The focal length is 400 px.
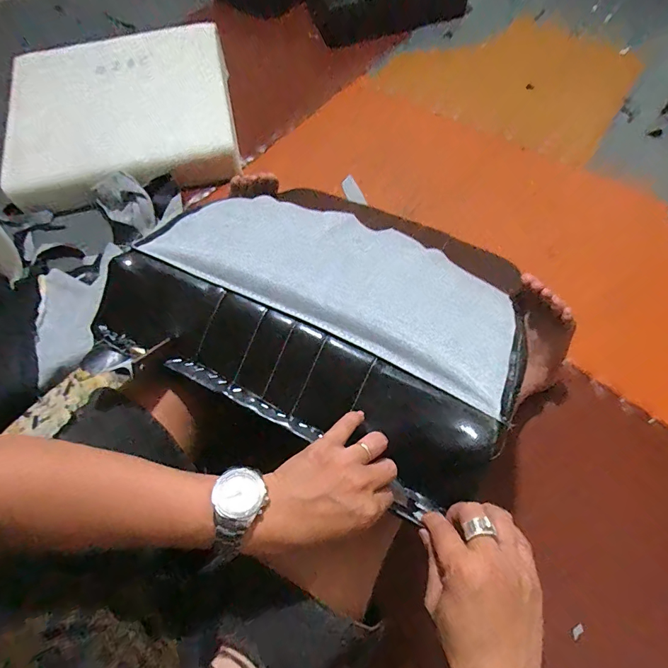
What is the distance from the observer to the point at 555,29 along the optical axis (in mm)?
1183

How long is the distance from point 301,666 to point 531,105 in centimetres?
121.2

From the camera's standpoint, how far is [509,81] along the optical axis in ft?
3.438

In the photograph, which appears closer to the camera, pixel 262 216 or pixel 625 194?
pixel 262 216

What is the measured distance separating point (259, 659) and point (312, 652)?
0.151 ft

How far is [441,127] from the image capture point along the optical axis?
0.975 metres

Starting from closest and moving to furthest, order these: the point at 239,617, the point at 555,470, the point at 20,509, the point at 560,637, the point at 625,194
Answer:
1. the point at 20,509
2. the point at 239,617
3. the point at 560,637
4. the point at 555,470
5. the point at 625,194

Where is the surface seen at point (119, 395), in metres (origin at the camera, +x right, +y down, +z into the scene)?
(-0.260, 0.075, 0.483)

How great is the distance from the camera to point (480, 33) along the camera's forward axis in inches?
46.93

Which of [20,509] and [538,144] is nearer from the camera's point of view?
[20,509]

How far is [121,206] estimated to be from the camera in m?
0.889

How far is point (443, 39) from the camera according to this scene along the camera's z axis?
3.816 feet

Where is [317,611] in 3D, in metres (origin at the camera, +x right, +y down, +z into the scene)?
(-0.015, 0.250, 0.359)

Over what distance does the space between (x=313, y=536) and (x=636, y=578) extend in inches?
22.32

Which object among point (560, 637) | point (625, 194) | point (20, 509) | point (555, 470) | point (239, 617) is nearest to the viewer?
point (20, 509)

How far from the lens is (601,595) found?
586mm

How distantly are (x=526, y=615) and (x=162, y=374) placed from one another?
436 mm

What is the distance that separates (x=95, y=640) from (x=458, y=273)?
0.569 metres

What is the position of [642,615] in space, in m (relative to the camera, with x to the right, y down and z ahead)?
(0.439, 0.400, 0.566)

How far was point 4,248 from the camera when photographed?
0.829m

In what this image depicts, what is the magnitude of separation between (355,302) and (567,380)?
1.634 ft

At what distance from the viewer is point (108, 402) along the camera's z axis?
483 millimetres

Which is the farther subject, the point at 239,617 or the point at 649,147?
the point at 649,147
